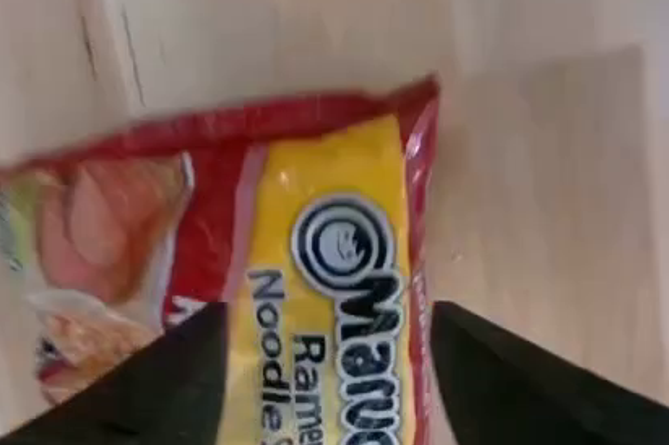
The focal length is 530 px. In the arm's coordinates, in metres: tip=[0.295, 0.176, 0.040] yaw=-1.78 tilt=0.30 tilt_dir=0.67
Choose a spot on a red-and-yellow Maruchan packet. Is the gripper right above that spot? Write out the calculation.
Red-and-yellow Maruchan packet: pixel (265, 260)
Spot straight below the gripper: (352, 311)
Gap right in the picture ≈ -0.020 m
Gap up in the picture ≈ 0.011 m
Picture right, in the arm's axes = (cos(yaw), sin(yaw)) = (cos(-1.78), sin(-1.78)) = (-0.208, -0.978)
Picture up, in the arm's axes = (-sin(yaw), cos(yaw)) = (0.978, -0.208)
Move = gap right × picture right + gap up × picture up = -0.020 × (-0.208, -0.978) + 0.011 × (0.978, -0.208) = (0.015, 0.017) m
New position = tip + move = (0.295, 0.176) + (0.015, 0.017) = (0.310, 0.193) m
Distance to move = √(0.015² + 0.017²) = 0.023 m
Lined up (within 0.02 m)? 0.023 ≥ 0.02, so no
